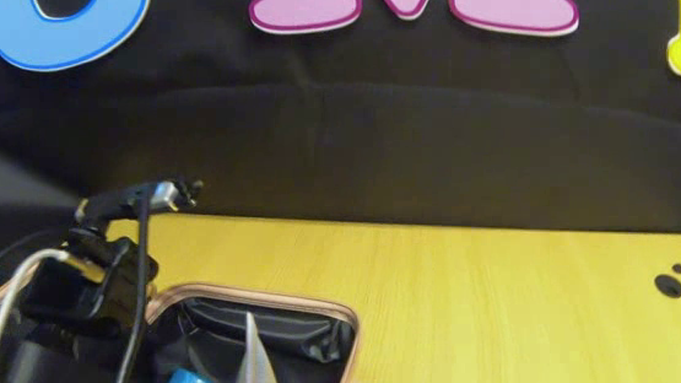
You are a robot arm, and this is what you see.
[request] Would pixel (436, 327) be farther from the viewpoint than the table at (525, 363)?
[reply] yes
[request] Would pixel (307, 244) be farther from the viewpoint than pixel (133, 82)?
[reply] yes
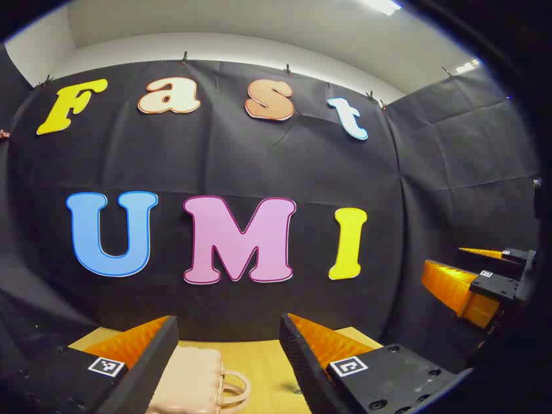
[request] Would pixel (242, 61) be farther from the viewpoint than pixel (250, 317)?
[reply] yes
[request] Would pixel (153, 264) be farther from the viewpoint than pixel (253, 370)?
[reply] yes
